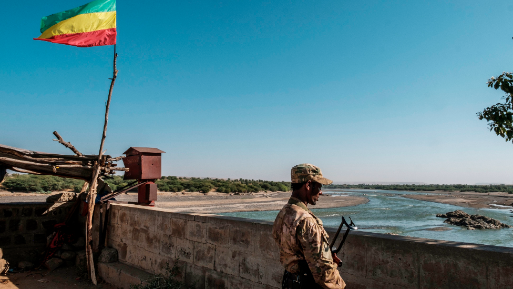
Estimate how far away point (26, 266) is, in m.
7.39
